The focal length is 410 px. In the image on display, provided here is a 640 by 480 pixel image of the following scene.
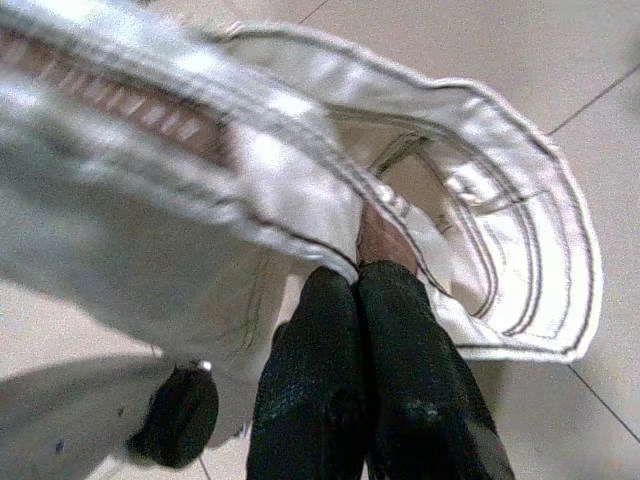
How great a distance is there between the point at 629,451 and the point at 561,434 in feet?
0.254

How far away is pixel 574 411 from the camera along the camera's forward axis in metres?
0.556

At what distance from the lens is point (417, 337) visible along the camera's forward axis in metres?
0.066

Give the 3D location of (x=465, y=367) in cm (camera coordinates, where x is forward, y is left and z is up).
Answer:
(6.6, -2.4, -2.2)

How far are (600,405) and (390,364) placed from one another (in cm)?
65.3

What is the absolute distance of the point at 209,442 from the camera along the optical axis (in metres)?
0.413

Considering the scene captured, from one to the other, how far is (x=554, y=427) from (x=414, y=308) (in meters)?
0.633

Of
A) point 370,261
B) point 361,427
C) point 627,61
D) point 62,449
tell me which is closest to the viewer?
point 361,427

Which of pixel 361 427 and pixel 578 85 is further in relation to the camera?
pixel 578 85

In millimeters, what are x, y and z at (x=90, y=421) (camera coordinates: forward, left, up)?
(301, 173, -142)

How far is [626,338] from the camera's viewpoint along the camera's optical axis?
0.561 m

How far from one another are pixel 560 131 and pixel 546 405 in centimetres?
43.5

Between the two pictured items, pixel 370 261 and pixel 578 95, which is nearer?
pixel 370 261

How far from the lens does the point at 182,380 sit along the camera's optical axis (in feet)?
1.273

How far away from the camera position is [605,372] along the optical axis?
0.557m

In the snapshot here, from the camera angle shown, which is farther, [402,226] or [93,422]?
[93,422]

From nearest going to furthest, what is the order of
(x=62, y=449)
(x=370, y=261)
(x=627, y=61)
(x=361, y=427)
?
1. (x=361, y=427)
2. (x=370, y=261)
3. (x=62, y=449)
4. (x=627, y=61)

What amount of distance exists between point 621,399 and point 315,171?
0.659 metres

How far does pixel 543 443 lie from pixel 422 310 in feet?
2.091

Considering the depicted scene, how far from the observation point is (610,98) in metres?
0.653

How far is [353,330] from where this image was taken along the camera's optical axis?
2.67 inches

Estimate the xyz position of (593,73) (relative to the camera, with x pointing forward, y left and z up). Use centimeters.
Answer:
(67.1, -46.2, 27.2)

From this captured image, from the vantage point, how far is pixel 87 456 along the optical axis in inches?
11.64
